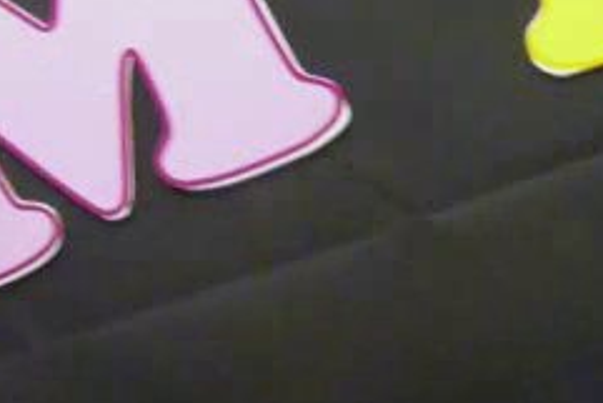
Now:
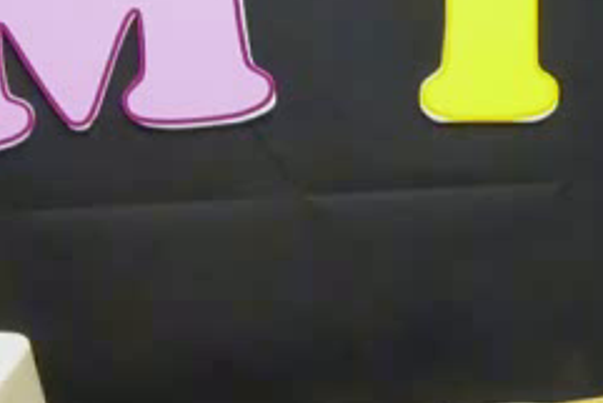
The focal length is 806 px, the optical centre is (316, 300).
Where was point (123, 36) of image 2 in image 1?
[127, 87]
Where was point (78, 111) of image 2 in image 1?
[108, 196]
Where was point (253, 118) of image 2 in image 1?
[327, 141]
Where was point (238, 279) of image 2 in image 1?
[380, 338]
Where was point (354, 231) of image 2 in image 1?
[503, 245]
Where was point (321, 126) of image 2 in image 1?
[410, 127]
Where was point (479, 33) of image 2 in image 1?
out of view
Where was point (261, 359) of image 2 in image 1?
out of view
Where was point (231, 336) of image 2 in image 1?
out of view
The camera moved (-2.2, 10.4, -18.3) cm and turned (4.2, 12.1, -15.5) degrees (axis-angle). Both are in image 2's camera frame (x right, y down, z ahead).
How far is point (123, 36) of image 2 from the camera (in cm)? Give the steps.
Match in image 1: (127, 87)
Lens distortion: too large to triangulate
Estimated depth ~ 73.3 cm
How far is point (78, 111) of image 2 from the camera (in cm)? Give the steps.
Match in image 1: (108, 196)
Lens distortion: too large to triangulate
Estimated depth ~ 74.5 cm
